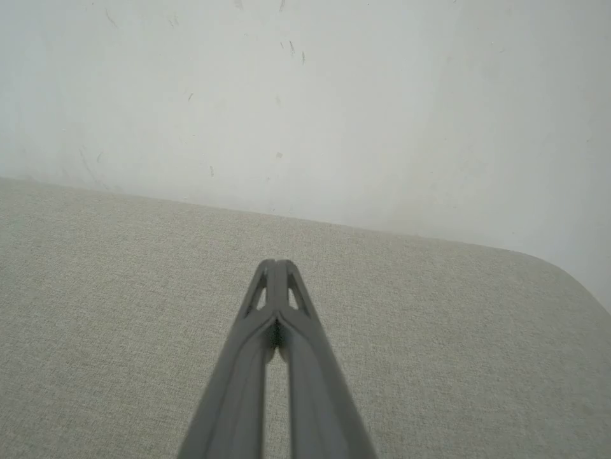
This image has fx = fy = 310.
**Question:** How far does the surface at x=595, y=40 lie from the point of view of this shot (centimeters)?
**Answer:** 41.7 centimeters

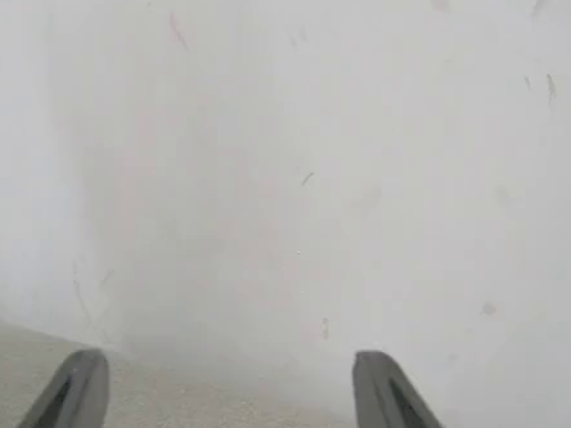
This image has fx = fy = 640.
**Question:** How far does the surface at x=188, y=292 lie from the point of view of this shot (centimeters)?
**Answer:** 58.8 centimeters

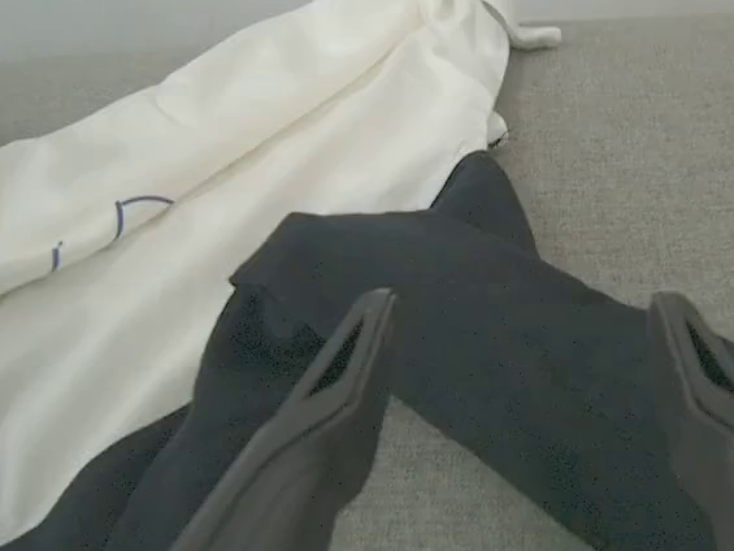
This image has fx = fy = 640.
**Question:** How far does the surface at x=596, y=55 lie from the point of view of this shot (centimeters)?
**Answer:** 29.7 centimeters

